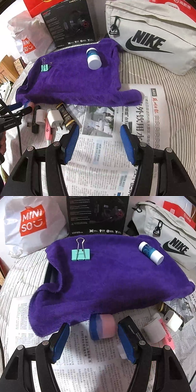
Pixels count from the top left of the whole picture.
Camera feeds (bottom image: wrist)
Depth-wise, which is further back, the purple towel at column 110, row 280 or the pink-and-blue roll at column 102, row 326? The purple towel
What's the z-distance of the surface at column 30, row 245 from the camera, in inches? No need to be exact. 8 inches
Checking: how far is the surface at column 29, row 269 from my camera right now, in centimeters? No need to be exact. 20 centimeters
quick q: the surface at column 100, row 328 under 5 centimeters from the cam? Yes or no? No
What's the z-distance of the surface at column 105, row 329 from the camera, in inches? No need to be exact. 4 inches
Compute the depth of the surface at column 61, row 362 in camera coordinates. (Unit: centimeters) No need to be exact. 10 centimeters
